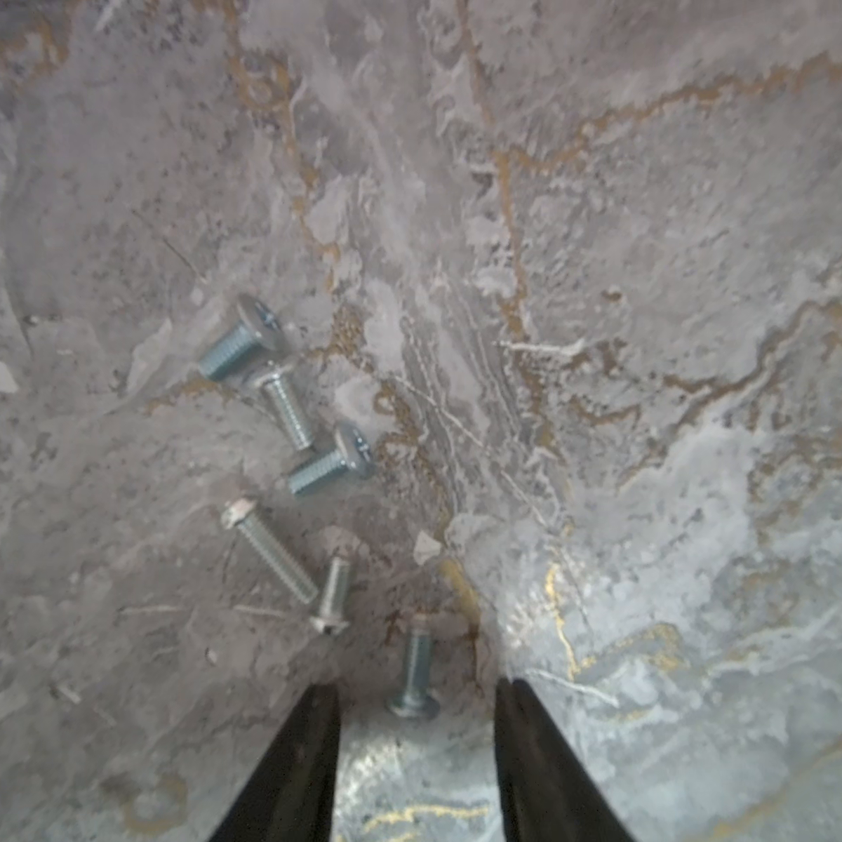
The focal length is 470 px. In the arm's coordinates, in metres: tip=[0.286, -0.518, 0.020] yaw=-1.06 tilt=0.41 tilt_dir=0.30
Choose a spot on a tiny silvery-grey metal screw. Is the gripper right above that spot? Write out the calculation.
Tiny silvery-grey metal screw: at (243, 516)
Where the gripper would land: (416, 694)
Gap right in the picture ≈ -0.031 m
Gap up in the picture ≈ 0.038 m
Picture right, in the arm's axes = (cos(yaw), sin(yaw)) = (cos(-1.06), sin(-1.06)) = (0.489, -0.872)
Picture up, in the arm's axes = (-sin(yaw), cos(yaw)) = (0.872, 0.489)
Move = gap right * picture right + gap up * picture up = -0.031 * (0.489, -0.872) + 0.038 * (0.872, 0.489) = (0.018, 0.046) m
Target = tip + move = (0.286, -0.518) + (0.018, 0.046) = (0.304, -0.472) m
Length of the move = sqrt(0.018^2 + 0.046^2) = 0.049 m
Lined up (within 0.02 m)? 0.049 >= 0.02, so no
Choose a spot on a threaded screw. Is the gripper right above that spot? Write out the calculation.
Threaded screw: at (346, 457)
Where the gripper would land: (416, 694)
Gap right in the picture ≈ -0.013 m
Gap up in the picture ≈ 0.047 m
Picture right, in the arm's axes = (cos(yaw), sin(yaw)) = (cos(-1.06), sin(-1.06)) = (0.489, -0.872)
Picture up, in the arm's axes = (-sin(yaw), cos(yaw)) = (0.872, 0.489)
Move = gap right * picture right + gap up * picture up = -0.013 * (0.489, -0.872) + 0.047 * (0.872, 0.489) = (0.035, 0.034) m
Target = tip + move = (0.286, -0.518) + (0.035, 0.034) = (0.321, -0.484) m
Length of the move = sqrt(0.035^2 + 0.034^2) = 0.049 m
Lined up (within 0.02 m)? 0.049 >= 0.02, so no
